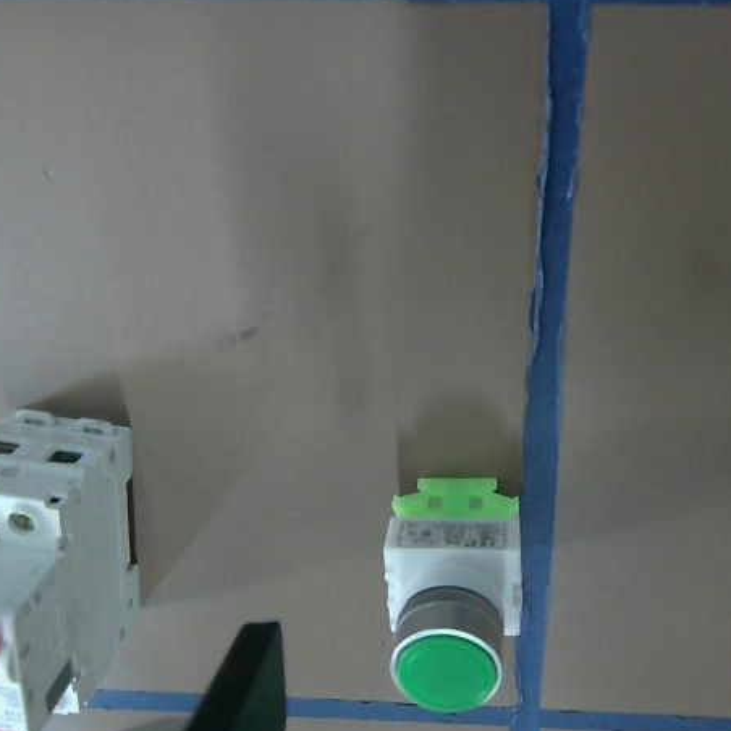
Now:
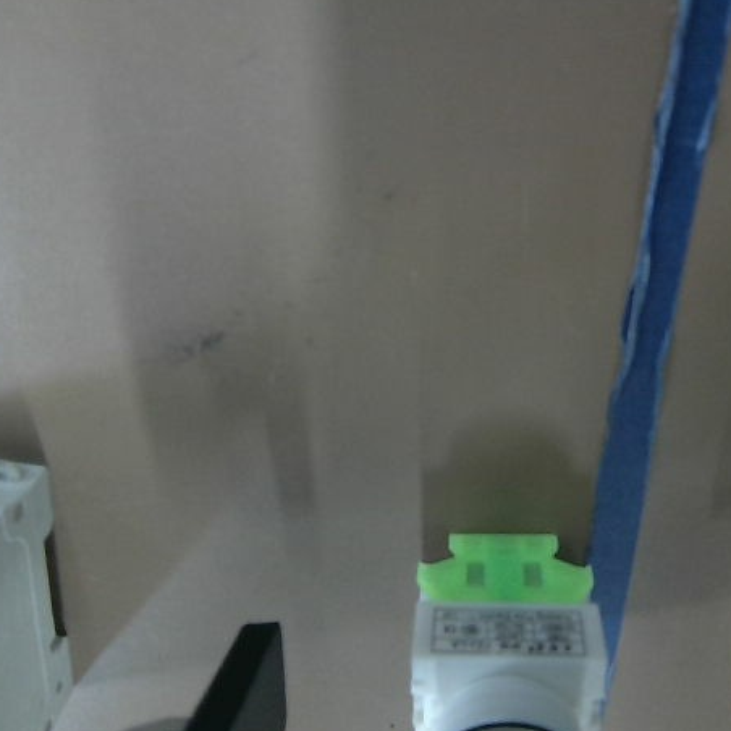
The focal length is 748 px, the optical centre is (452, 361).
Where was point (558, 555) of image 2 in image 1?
[497, 491]
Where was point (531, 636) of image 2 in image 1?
[468, 537]
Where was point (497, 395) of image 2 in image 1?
[446, 371]
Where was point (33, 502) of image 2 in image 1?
[121, 451]
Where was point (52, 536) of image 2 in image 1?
[131, 481]
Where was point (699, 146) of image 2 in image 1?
[568, 196]
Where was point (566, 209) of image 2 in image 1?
[484, 239]
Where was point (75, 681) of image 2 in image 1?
[141, 603]
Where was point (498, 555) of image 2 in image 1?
[452, 490]
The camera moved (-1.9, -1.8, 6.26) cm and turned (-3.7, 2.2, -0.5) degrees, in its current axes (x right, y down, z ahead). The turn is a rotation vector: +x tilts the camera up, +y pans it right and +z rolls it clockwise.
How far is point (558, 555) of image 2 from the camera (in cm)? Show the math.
In image 1: (497, 491)
Lens distortion: small
Without the rotation = (497, 491) rotated by (3.7, -2.2, 0.5) degrees = (467, 442)
Parallax in y = 442 − 555 = -113 px
Pixels from centre = 442 − 361 = 81 px
Depth = (focal length × move down − pixels from centre × move ahead) ÷ parallax = (748 × (-1.8) − 81 × 6.26) ÷ (-113) = (-1346.4 − 507.06) ÷ (-113) = -1853.46 ÷ (-113) = 16.4 cm
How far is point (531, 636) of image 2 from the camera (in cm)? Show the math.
In image 1: (468, 537)
Lens distortion: small
Without the rotation = (468, 537) rotated by (3.7, -2.2, 0.5) degrees = (438, 487)
Parallax in y = 487 − 636 = -149 px
Pixels from centre = 487 − 361 = 126 px
Depth = (focal length × move down − pixels from centre × move ahead) ÷ parallax = (748 × (-1.8) − 126 × 6.26) ÷ (-149) = (-1346.4 − 788.76) ÷ (-149) = -2135.16 ÷ (-149) = 14.3 cm
